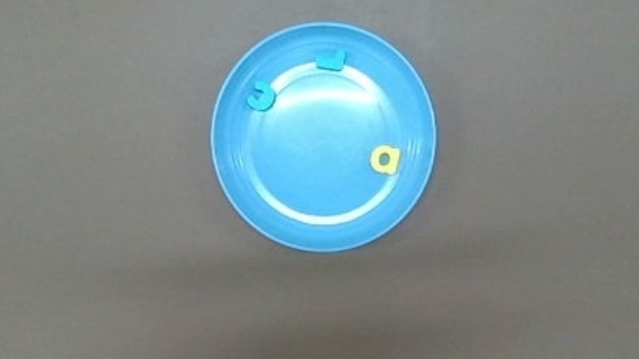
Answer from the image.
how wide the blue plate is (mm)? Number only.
198

